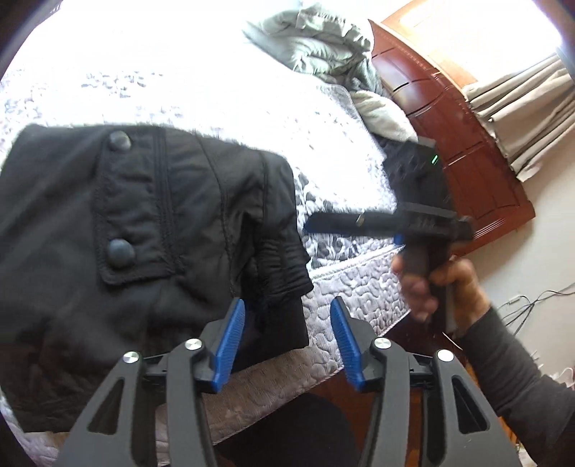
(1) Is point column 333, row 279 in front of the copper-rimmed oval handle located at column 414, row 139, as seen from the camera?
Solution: Not found.
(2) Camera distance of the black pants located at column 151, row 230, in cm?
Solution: Approx. 11.9 centimeters.
